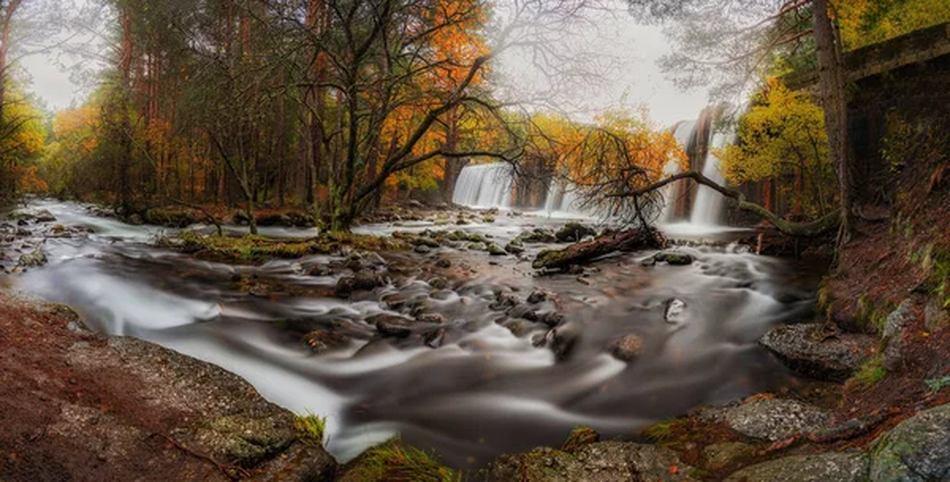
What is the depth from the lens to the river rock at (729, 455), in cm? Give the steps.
Edge pixels: (702, 458), (756, 450)
Real span across the line of sight ~ 32.5 cm
Span in pixels = sqrt((756 - 702)**2 + (458 - 450)**2) = 55 px
Focal length ~ 460 px
Distance from the camera = focal length * real span / span in pixels = 460 * 32.5 / 55 = 271.8 cm
